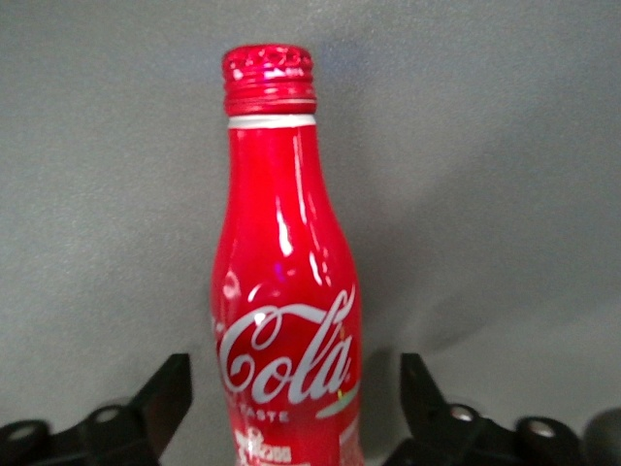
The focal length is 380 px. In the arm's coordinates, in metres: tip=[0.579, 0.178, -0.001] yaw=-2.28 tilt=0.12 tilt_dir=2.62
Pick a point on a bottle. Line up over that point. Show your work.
Bottle: pixel (285, 288)
Where the gripper would land: (291, 361)
Offset right in the picture: about 0.002 m
Offset up in the picture: about 0.049 m
Picture right, in the arm's axes = (cos(yaw), sin(yaw)) = (cos(-2.28), sin(-2.28)) = (-0.651, -0.759)
Picture up, in the arm's axes = (-sin(yaw), cos(yaw)) = (0.759, -0.651)
Move = offset right * picture right + offset up * picture up = 0.002 * (-0.651, -0.759) + 0.049 * (0.759, -0.651) = (0.036, -0.033) m
Target = tip + move = (0.579, 0.178) + (0.036, -0.033) = (0.615, 0.145) m
Distance to move = sqrt(0.036^2 + (-0.033)^2) = 0.049 m
Lined up to begin with (within 0.02 m)? 0.049 >= 0.02, so no
